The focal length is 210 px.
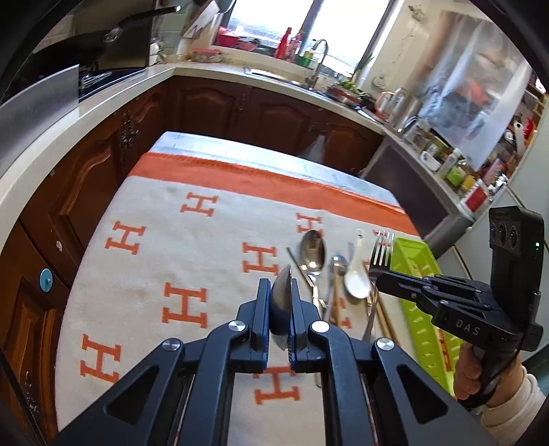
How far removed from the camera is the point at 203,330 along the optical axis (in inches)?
7.17

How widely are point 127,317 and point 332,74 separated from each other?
1.69 m

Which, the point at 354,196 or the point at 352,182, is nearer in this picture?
the point at 354,196

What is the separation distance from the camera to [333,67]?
114.2 cm

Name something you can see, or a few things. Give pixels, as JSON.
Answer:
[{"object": "sink", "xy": [273, 75]}, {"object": "steel spoon", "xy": [281, 292]}]

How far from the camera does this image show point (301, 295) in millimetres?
247

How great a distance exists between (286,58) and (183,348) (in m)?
1.54

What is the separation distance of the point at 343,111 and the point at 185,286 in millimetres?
1007

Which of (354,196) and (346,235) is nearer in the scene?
(346,235)

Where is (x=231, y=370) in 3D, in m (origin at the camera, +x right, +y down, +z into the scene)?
(-0.016, 0.051, 0.065)

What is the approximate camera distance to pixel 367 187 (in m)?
0.54

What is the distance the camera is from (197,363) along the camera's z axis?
6.3 centimetres

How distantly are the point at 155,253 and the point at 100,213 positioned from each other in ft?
1.04

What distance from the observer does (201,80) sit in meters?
0.66

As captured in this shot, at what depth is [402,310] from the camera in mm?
282

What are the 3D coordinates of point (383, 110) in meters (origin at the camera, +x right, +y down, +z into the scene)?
(0.712, -0.788, 1.061)

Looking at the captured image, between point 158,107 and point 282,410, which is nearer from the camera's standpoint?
point 282,410

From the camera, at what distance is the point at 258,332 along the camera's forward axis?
7.6 cm
